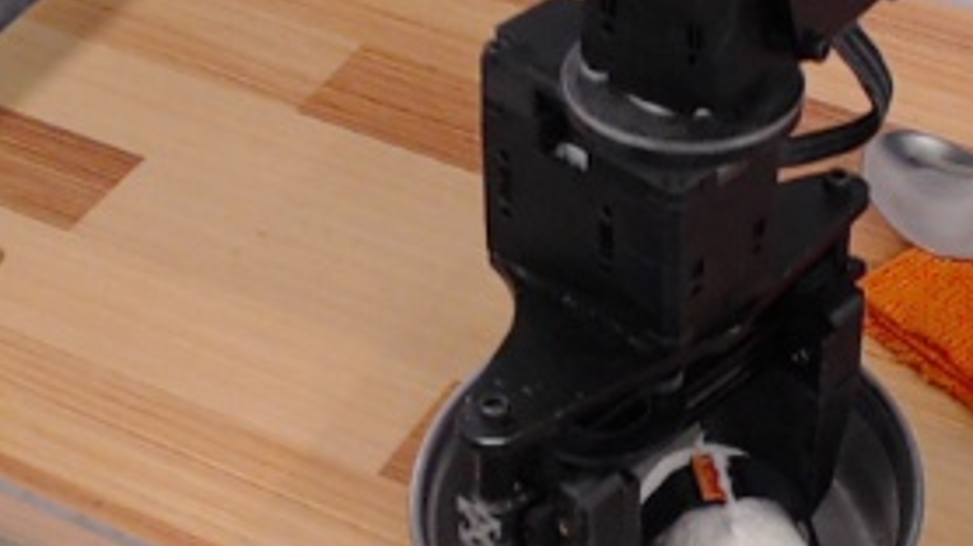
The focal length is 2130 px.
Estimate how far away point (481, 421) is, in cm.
34.8
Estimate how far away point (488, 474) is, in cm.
35.6
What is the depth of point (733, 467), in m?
0.435
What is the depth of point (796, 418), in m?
0.415
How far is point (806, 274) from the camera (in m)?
0.402
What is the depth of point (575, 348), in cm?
36.4
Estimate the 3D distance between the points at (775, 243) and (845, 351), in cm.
3.9
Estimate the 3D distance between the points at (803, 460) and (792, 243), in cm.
5.0
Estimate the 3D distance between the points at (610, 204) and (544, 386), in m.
0.032
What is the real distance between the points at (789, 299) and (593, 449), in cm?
6.0
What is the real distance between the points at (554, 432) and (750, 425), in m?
0.071
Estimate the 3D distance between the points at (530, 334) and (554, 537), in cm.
3.5
